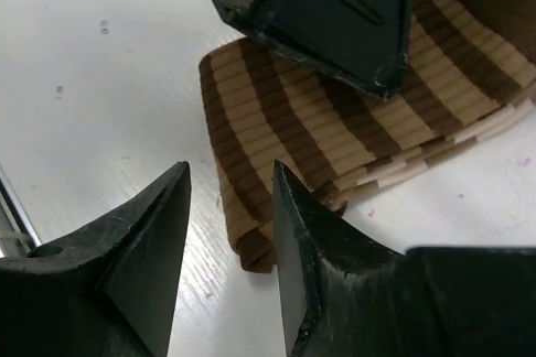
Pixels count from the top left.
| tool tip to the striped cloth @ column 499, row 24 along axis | 6 cm |
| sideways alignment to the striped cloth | right: 11 cm |
